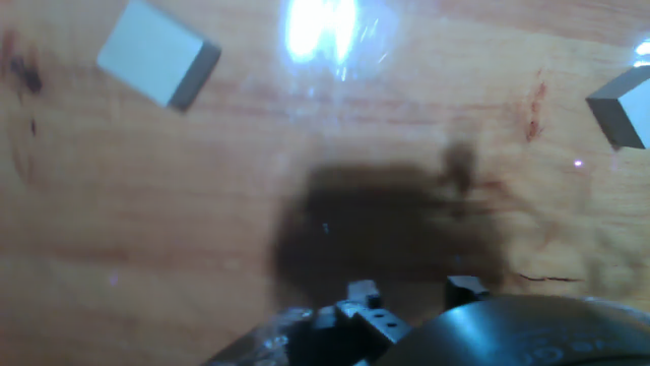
1. is the camera less than 62 centimeters away from the spot at (454, 134)
A) No B) Yes
B
2. From the camera, how far is the spot at (186, 172)?
A) 41.8 centimeters B) 71.4 centimeters
A
3. Compute the depth of the spot at (290, 65) in camera coordinates.
A) 145.9 centimeters B) 20.9 centimeters C) 76.4 centimeters D) 40.0 centimeters
D
4. Does the spot at (98, 302) sit beyond the 20 centimeters mark from the camera?
A) Yes B) No
A
5. What's the camera depth reading for the spot at (230, 333)?
A) 23.7 centimeters B) 85.1 centimeters C) 44.9 centimeters D) 161.4 centimeters
C
6. Which is farther from the spot the photo was taken from, the spot at (183, 237) or the spot at (182, 59)?
A) the spot at (183, 237) B) the spot at (182, 59)
A
7. How far is it from the spot at (230, 333) over to the spot at (454, 134)?
A) 4.6 centimeters B) 28.5 centimeters C) 15.5 centimeters D) 8.5 centimeters
B
